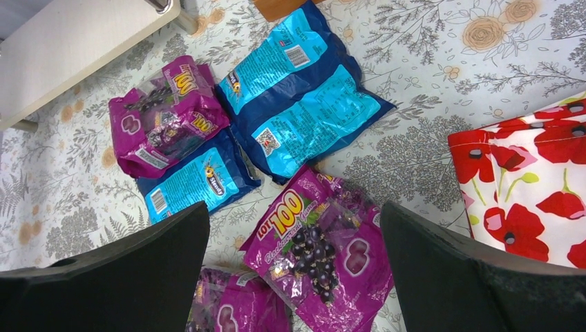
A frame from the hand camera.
- Which has more distance from the camera: the spot at pixel column 93, row 44 or the purple bag located at column 318, row 256?
- The spot at pixel column 93, row 44.
- Tell me the distance from the camera to the spot at pixel column 506, row 99.
- Around 31.2 cm.
- Is the spot at pixel column 181, row 112 in excess of 21 cm from the lens?
- Yes.
- How far off is the spot at pixel column 314, row 86 from whoever took this picture?
- Around 36.6 cm.
- Is the spot at pixel column 94, row 223 located more distant from the camera compared to the spot at pixel column 273, row 213?
- Yes.
